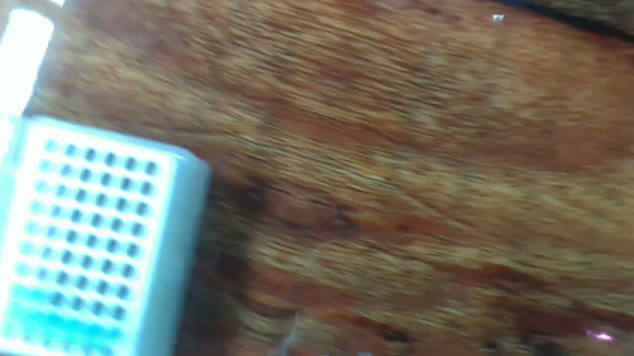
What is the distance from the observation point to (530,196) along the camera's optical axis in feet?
1.29

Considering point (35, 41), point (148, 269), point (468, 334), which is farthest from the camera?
point (35, 41)

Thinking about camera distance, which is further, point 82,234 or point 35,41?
point 35,41

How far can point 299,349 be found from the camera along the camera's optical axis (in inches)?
15.63

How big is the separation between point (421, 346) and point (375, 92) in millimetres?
151

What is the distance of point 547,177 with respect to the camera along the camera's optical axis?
0.39 metres

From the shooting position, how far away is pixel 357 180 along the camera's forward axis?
15.83 inches

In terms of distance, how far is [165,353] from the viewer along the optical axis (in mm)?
391

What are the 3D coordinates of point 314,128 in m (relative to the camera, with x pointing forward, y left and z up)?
(0.406, 0.001, 0.029)

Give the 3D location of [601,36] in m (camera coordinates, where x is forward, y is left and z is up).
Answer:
(0.398, -0.169, 0.084)

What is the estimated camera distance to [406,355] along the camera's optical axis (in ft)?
1.28

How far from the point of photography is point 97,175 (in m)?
0.35

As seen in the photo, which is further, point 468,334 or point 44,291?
point 468,334

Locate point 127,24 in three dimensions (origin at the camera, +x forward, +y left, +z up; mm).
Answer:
(419, 114, 92)

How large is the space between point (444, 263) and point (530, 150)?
0.08 meters

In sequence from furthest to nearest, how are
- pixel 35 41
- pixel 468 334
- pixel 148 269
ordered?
pixel 35 41 → pixel 468 334 → pixel 148 269

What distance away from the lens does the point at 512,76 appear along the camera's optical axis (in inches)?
15.75

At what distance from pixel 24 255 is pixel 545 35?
312 millimetres

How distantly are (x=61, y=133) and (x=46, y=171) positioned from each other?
21 mm

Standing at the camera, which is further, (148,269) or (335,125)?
(335,125)

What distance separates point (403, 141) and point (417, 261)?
7.2 centimetres

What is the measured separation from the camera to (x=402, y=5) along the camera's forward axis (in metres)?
0.41

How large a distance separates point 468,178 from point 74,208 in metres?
0.22
